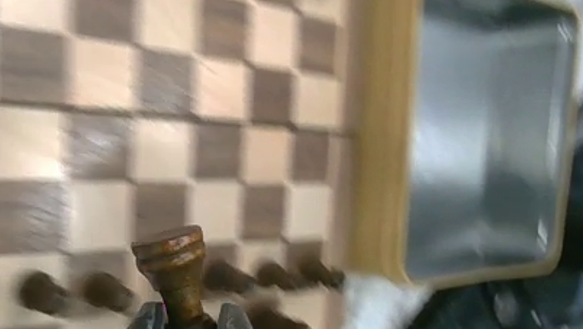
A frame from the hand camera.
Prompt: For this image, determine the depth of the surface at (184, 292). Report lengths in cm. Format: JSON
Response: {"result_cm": 13.6}

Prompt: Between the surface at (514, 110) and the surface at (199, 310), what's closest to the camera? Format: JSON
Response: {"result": "surface at (199, 310)"}

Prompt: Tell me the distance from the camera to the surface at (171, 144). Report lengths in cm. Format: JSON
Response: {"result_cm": 28.4}

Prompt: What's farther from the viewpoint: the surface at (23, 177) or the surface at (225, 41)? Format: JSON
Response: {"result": "surface at (225, 41)"}

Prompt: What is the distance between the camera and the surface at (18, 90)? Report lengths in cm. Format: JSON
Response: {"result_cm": 23.6}

